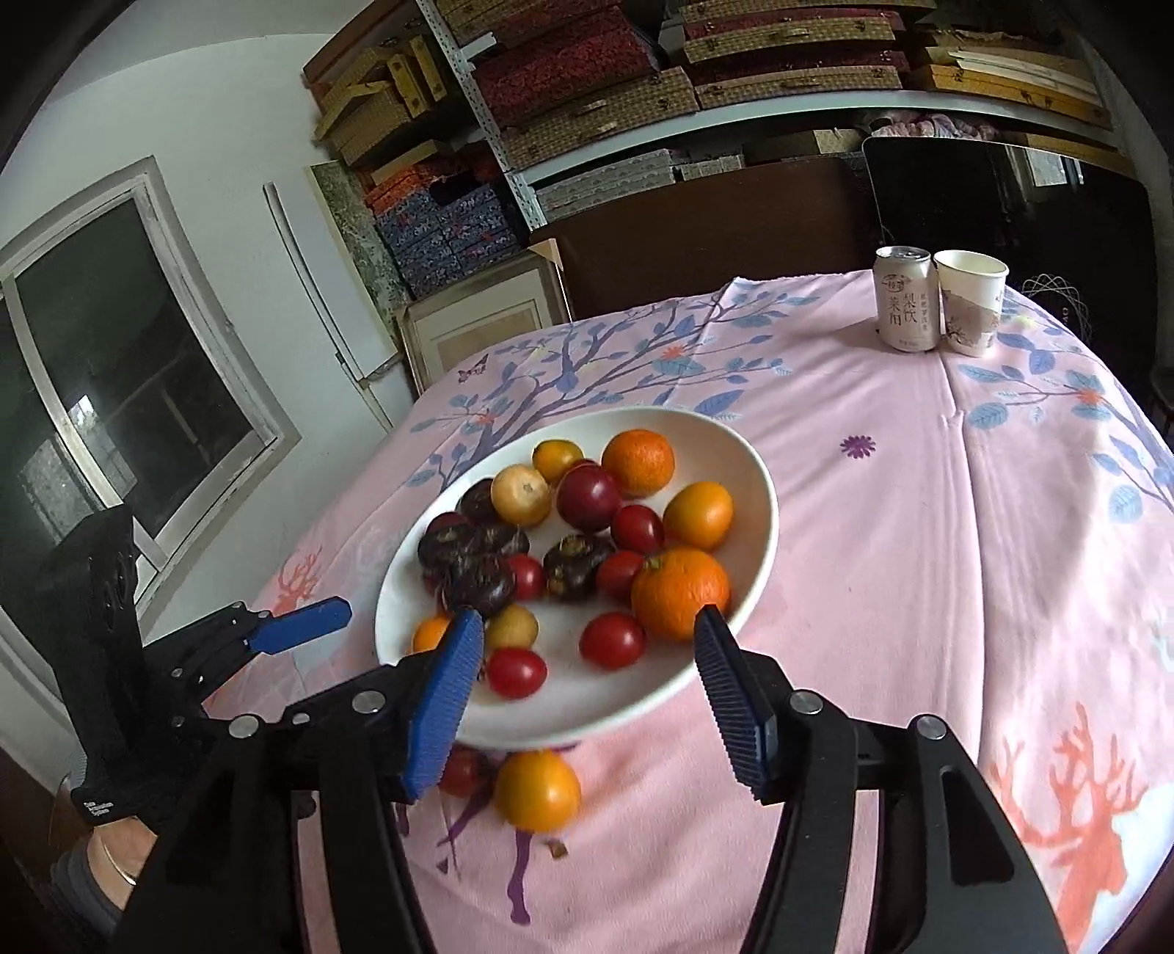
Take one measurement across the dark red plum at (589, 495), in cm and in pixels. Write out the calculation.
Physical size ≈ 3.9 cm
Endpoints: (568, 524), (608, 472)
Size in pixels = sqrt((608 - 568)^2 + (524 - 472)^2) = 66 px
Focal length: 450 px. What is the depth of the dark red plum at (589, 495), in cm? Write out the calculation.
Distance = focal length * physical size / size in pixels = 450 * 3.9 / 66 = 26.6 cm
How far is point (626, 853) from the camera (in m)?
0.147
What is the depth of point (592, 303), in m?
1.208
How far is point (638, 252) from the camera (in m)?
1.081
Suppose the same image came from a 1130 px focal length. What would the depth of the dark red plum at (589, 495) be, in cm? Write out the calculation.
Distance = focal length * physical size / size in pixels = 1130 * 3.9 / 66 = 66.8 cm
